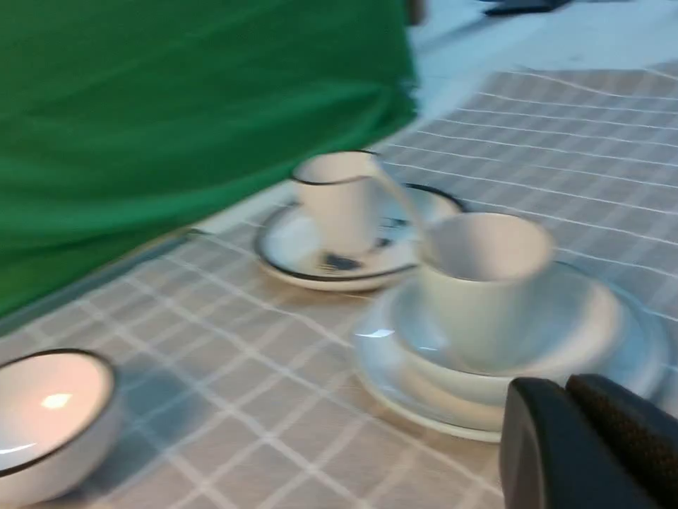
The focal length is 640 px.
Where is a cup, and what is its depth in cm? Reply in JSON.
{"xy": [484, 324], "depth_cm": 34.8}
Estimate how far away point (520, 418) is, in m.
0.10
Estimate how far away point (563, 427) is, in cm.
9.6
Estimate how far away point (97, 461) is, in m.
0.35
